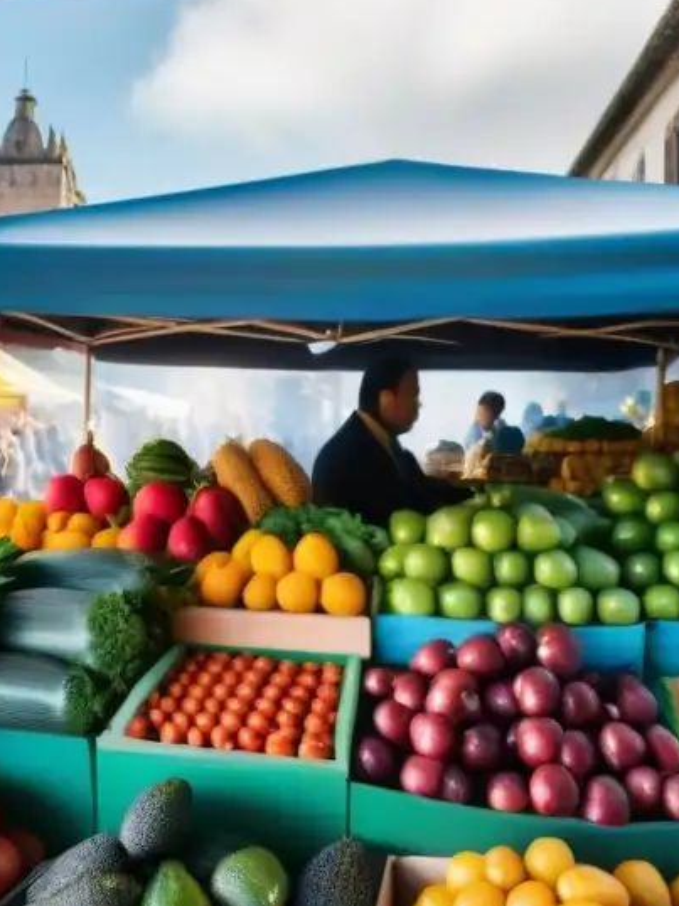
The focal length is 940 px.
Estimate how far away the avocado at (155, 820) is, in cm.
206.4
